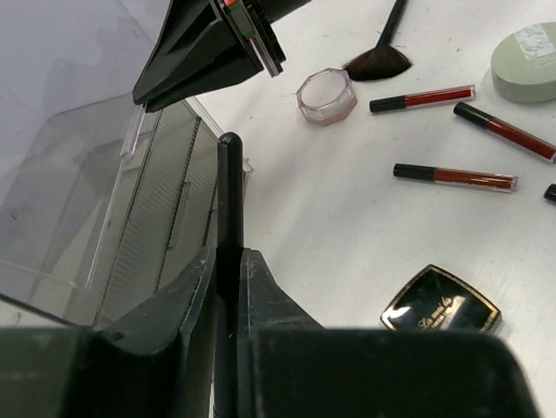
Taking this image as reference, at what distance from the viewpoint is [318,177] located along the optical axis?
1.544 ft

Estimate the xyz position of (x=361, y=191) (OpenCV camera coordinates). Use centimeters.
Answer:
(8.4, -1.8, 43.7)

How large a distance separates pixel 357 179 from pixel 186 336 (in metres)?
0.389

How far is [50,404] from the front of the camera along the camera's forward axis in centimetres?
3.0

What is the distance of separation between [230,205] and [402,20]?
0.499 m

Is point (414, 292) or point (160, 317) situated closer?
point (160, 317)

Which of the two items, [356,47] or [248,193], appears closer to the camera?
[248,193]

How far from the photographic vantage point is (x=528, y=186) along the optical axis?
0.367 meters

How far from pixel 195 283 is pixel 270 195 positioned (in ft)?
1.250

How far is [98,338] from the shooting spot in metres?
0.039

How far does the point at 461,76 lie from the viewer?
1.500ft

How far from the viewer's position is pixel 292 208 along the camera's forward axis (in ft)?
1.518

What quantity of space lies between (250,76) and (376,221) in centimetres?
19.3

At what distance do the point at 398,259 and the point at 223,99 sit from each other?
0.370m

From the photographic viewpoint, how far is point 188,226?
42.2 centimetres

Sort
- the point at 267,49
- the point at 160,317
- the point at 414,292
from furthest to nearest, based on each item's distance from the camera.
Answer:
the point at 414,292, the point at 267,49, the point at 160,317

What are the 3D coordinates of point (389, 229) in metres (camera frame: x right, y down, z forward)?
(0.103, 0.019, 0.401)

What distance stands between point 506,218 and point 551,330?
94 mm

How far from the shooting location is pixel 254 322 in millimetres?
82

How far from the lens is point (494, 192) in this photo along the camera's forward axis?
377 mm

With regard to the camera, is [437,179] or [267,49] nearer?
[267,49]

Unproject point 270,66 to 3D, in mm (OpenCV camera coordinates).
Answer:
(-5, -101, 301)

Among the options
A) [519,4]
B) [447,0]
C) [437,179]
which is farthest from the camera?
[447,0]
